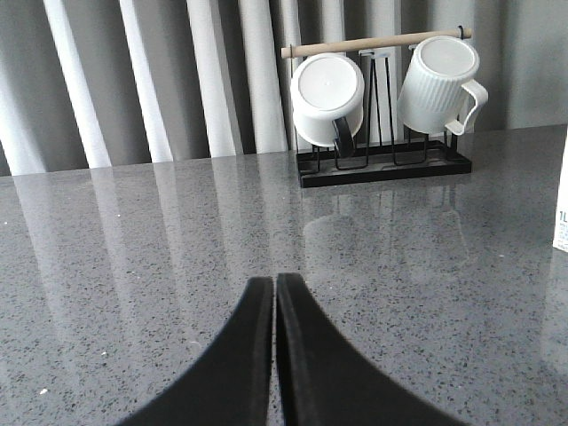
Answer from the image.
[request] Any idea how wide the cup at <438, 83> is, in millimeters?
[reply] 96 millimeters
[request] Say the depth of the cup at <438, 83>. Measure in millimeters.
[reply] 504 millimeters
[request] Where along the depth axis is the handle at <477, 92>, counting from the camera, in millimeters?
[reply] 495 millimeters
